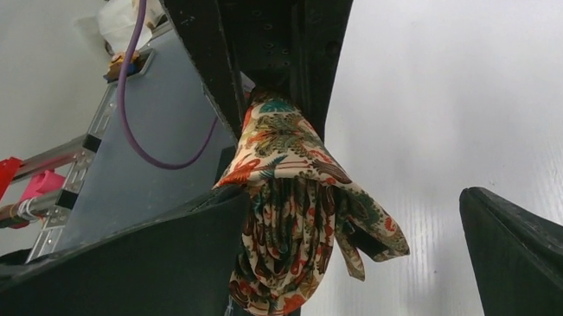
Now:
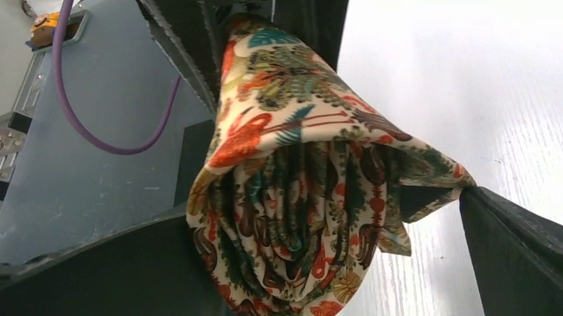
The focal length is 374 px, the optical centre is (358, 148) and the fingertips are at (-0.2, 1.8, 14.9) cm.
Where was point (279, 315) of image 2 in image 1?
[261, 298]
